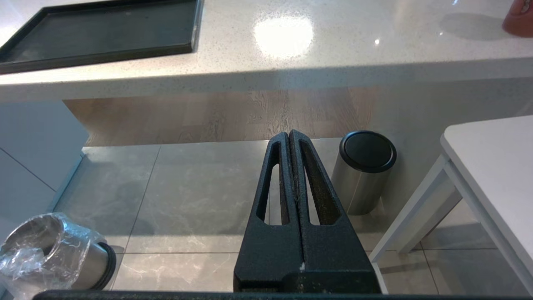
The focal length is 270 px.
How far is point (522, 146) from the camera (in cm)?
42.2
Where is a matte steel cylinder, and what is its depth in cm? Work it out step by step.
Location: (362, 172)
Edges: (335, 162), (385, 183)
Size in pixels = √((385 - 335)² + (183 - 162)²) = 54 px
True size ≈ 19.3 cm
Depth = focal length · true size / size in pixels = 270 · 19.3 / 54 = 96.5 cm
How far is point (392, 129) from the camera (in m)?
1.026
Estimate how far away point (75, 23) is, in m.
0.560
